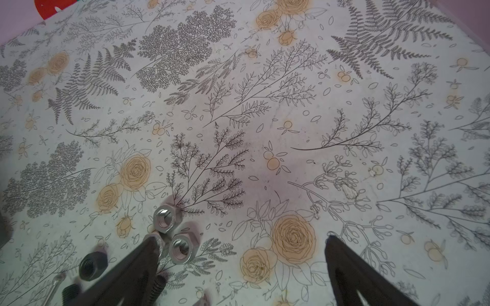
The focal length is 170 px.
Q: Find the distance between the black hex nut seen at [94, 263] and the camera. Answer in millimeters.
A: Around 172 millimeters.
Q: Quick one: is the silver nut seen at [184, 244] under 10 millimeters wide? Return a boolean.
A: false
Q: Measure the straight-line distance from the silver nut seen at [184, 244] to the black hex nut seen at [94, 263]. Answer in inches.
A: About 3.7 inches, straight-line.
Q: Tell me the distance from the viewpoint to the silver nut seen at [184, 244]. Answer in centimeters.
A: 16.7 centimeters or so.
